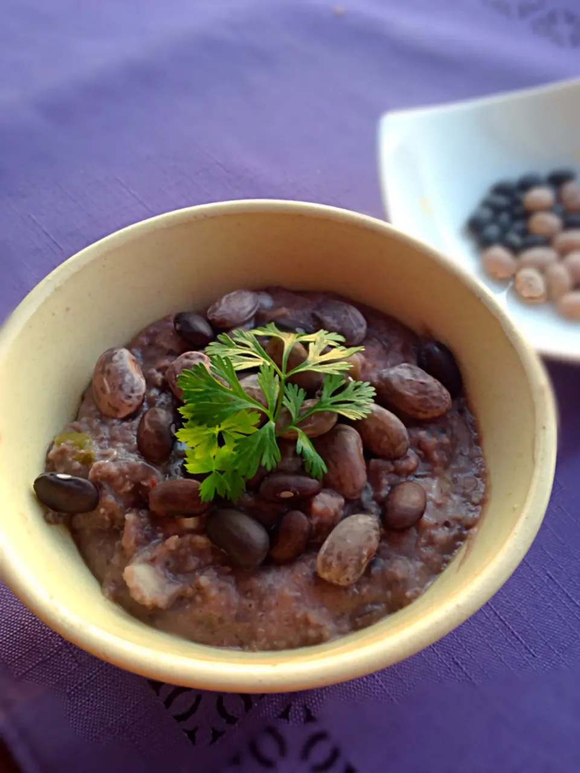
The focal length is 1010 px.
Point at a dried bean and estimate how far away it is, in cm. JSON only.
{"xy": [414, 391], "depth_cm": 21.1}
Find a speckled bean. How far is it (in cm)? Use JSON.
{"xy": [343, 461], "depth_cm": 20.0}
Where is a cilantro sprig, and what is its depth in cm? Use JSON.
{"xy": [253, 423], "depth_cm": 19.7}
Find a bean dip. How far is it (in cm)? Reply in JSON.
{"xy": [282, 510], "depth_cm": 20.0}
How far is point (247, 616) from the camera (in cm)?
19.1
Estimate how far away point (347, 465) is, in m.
0.199
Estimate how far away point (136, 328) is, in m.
0.230
